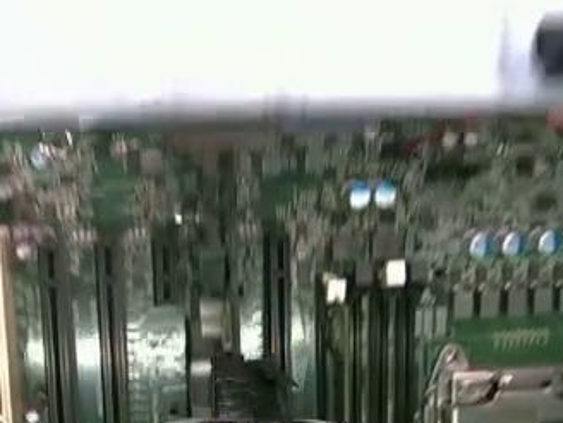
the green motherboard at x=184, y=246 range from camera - 248 millimeters
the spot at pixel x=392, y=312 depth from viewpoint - 262 millimeters
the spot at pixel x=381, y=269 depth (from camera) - 248 millimeters
